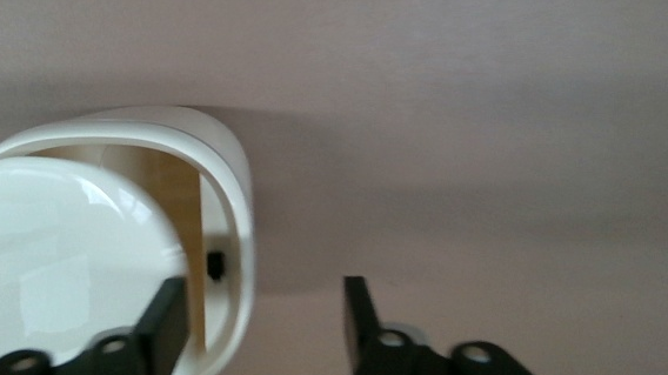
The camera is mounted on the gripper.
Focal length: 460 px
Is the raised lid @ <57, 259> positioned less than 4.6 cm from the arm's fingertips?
Nope.

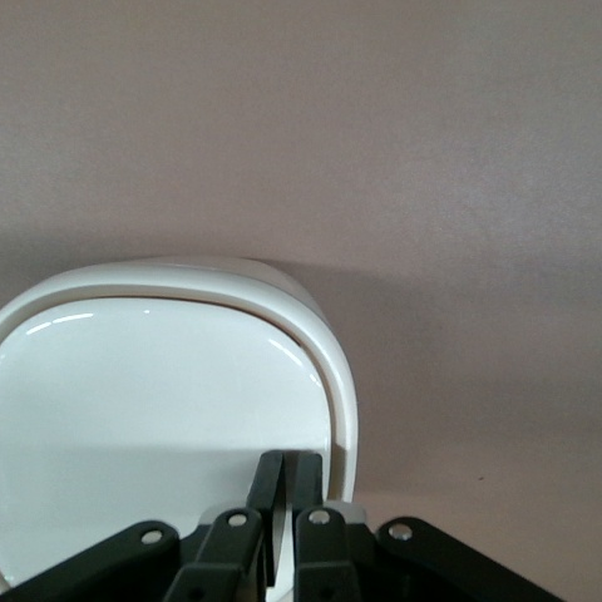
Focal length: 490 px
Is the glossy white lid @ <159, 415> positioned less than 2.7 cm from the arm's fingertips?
Nope.

